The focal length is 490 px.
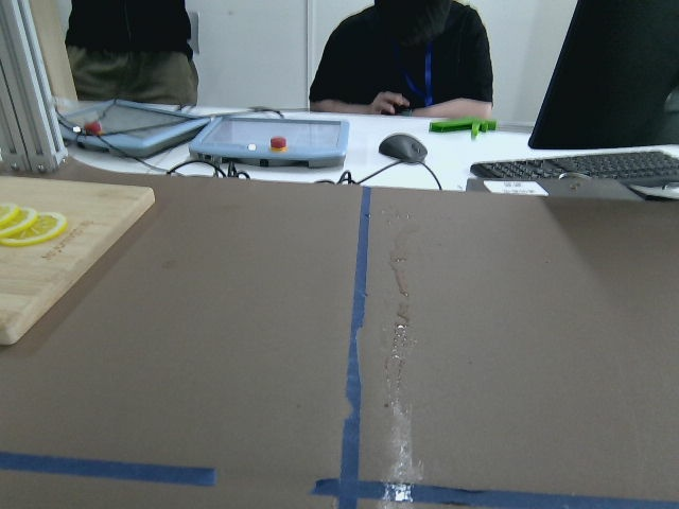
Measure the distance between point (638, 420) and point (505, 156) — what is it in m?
0.786

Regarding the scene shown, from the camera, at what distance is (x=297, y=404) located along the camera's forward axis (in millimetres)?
307

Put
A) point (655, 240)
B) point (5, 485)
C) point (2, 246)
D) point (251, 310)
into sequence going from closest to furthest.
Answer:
point (5, 485) < point (251, 310) < point (2, 246) < point (655, 240)

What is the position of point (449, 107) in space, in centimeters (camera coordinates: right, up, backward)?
(30.2, 40.5, -136.8)

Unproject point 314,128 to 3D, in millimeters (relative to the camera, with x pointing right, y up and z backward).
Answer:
(-55, 261, -1031)

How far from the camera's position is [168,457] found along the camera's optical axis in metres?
0.271

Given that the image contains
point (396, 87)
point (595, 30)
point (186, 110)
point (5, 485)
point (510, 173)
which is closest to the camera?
point (5, 485)

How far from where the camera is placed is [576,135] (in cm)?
62.6

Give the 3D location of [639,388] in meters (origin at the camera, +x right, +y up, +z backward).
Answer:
(0.201, -0.091, -0.329)

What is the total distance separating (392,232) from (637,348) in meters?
0.236

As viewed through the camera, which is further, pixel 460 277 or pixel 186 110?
pixel 186 110

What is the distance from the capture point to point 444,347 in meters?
0.357

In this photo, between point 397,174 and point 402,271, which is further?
point 397,174

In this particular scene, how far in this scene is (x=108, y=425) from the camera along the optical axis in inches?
11.33

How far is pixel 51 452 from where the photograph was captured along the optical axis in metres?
0.271

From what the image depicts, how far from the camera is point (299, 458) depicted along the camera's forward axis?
0.900ft

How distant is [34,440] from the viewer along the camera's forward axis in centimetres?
27.8

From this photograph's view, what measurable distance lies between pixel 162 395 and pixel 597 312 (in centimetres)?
33.7

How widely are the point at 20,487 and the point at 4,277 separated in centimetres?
18.9

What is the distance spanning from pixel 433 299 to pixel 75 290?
0.293 metres

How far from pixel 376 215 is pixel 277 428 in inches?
11.51

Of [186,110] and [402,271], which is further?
[186,110]

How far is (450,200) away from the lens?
573 mm
